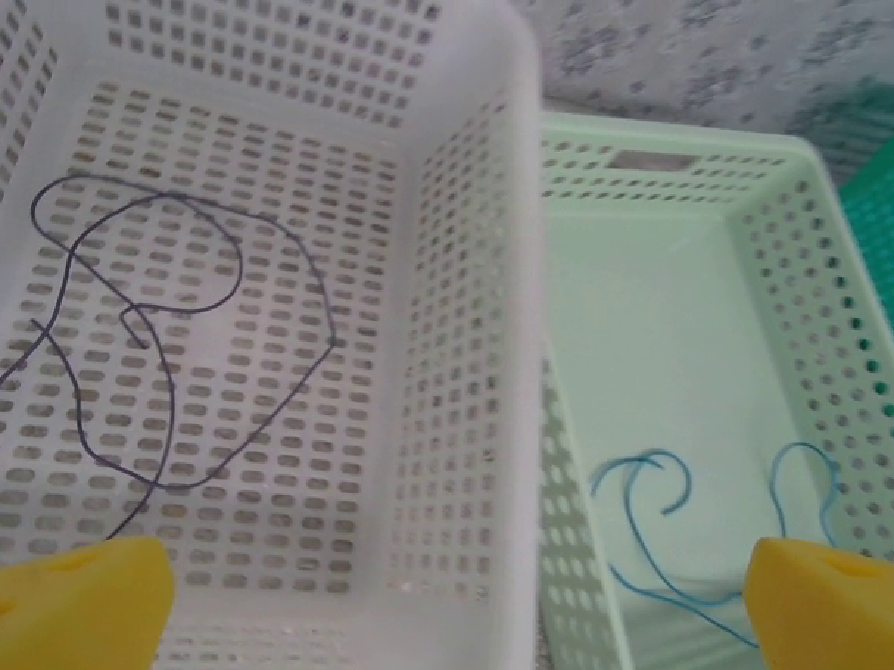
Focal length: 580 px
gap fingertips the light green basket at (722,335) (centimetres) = 38.7
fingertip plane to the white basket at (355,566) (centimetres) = 14.1
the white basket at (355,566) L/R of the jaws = left
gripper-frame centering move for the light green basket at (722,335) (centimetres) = right 19.5; down 9.7
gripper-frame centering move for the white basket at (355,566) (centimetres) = left 4.9; down 14.4
